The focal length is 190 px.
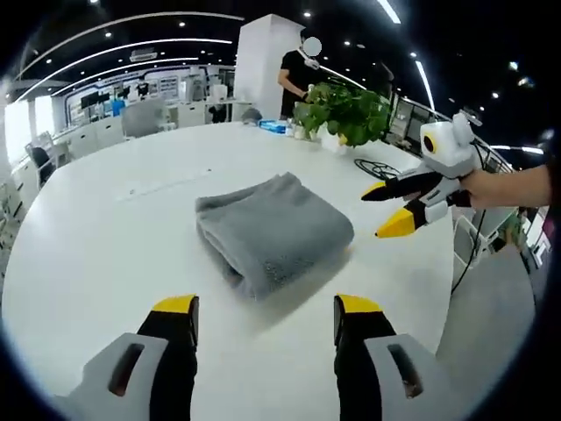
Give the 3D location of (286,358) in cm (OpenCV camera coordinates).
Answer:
(1.2, 14.4, 14.5)

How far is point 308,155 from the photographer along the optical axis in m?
0.628

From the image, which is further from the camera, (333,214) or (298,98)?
(298,98)

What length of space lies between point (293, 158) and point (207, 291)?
48.7 centimetres

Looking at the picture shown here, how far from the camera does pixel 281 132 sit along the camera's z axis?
0.857m

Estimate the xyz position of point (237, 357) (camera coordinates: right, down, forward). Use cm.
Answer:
(-3.5, 14.0, 14.0)

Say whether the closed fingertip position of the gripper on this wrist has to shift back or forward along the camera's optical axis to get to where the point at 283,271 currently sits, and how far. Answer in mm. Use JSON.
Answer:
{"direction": "forward", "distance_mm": 58}

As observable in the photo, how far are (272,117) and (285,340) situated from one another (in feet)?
11.117

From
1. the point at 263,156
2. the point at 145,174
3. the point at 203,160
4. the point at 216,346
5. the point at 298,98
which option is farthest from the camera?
the point at 298,98

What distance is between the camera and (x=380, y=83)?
139.4cm

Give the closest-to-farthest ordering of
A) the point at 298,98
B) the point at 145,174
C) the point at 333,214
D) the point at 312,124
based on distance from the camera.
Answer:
the point at 333,214
the point at 145,174
the point at 312,124
the point at 298,98

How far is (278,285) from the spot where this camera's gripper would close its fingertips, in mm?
59

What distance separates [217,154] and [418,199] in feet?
1.727

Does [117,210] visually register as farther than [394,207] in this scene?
No

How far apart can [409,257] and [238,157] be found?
1.665ft

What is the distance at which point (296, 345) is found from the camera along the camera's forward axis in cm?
15.7

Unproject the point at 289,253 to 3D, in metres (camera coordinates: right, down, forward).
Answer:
(0.016, 0.041, 0.193)

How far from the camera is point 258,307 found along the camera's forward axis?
189mm

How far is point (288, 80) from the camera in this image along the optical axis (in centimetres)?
126.3

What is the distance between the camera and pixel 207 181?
39.3 cm

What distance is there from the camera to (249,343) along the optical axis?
15.4 centimetres

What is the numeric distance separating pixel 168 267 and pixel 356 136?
26.16 inches

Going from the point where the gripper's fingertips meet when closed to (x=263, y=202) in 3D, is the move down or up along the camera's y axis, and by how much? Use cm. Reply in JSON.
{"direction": "up", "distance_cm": 6.7}

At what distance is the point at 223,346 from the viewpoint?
146 mm

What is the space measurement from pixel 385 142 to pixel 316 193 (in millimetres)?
1495

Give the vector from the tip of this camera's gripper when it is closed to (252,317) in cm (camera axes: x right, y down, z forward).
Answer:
(-2.0, 6.1, 5.5)
